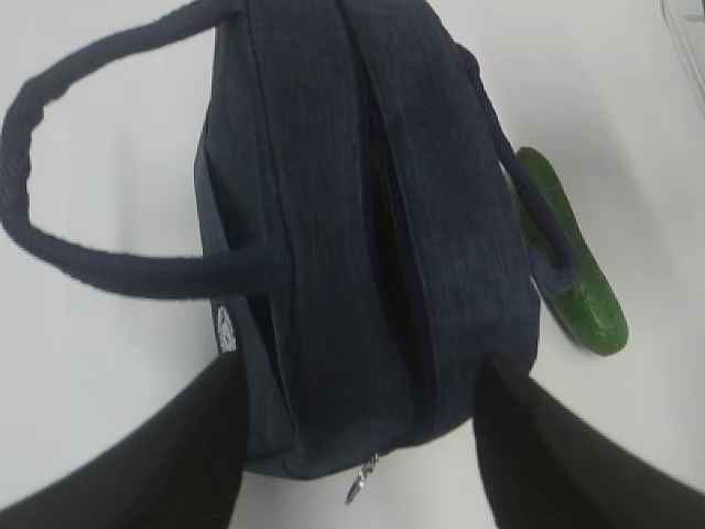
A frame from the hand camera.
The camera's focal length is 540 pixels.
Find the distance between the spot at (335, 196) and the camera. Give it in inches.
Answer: 7.1 inches.
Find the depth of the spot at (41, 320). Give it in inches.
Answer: 13.4 inches.
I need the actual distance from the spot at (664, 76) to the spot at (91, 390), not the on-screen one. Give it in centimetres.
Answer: 58.2 centimetres.
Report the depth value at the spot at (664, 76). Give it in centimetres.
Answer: 55.1 centimetres.
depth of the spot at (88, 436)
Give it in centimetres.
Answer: 32.0 centimetres.
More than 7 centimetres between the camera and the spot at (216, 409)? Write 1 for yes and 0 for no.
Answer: 1
